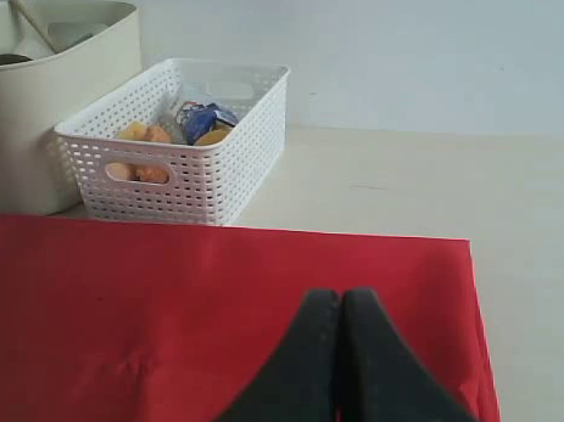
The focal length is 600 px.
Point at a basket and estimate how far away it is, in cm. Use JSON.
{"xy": [215, 178], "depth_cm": 48.1}
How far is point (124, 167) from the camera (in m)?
0.497
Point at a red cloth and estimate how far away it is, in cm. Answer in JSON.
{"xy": [104, 338], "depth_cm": 38.8}
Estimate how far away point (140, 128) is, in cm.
57.2
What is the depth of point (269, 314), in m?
0.408
